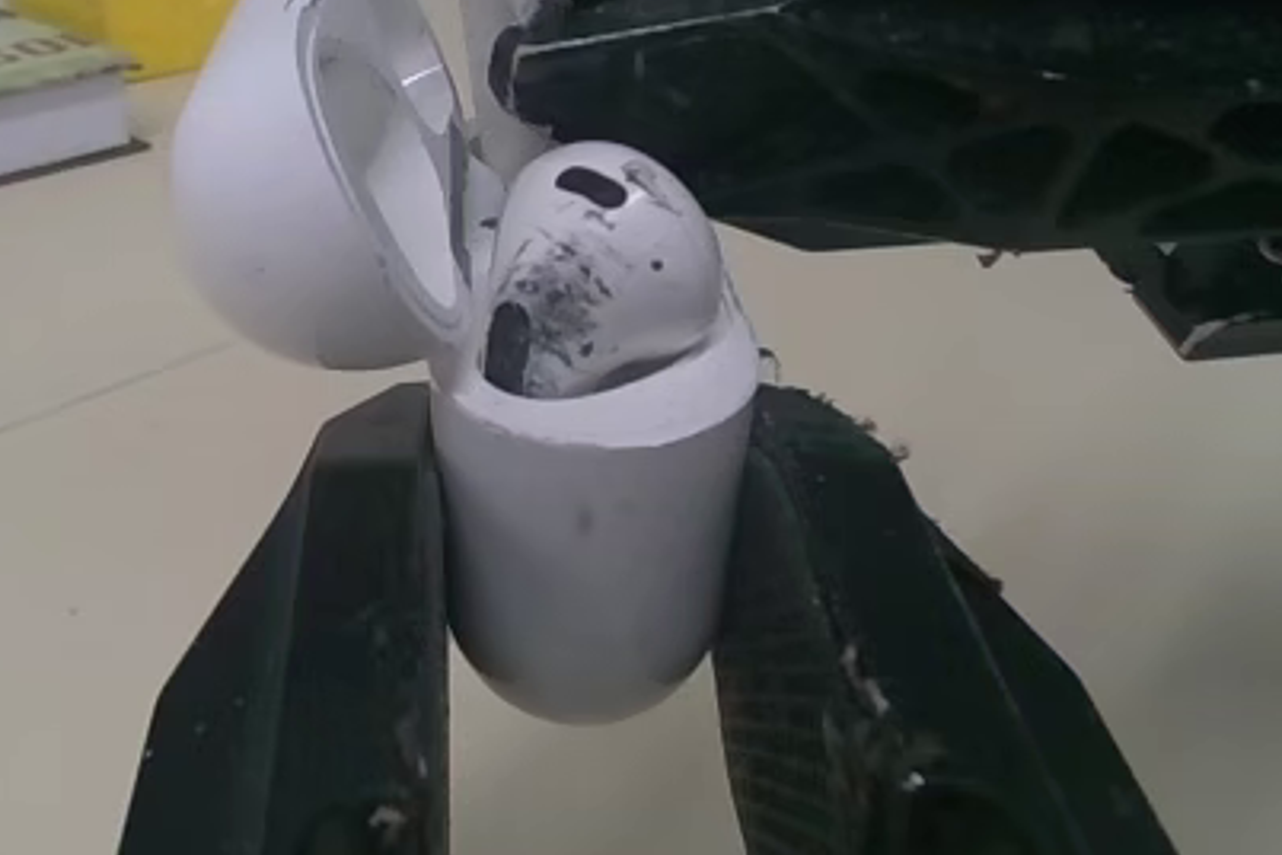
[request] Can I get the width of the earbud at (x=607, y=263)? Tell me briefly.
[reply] The estimated width of the earbud at (x=607, y=263) is 1.4 cm.
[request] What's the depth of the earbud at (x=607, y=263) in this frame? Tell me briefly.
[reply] The distance from the camera to the earbud at (x=607, y=263) is 7.1 cm.
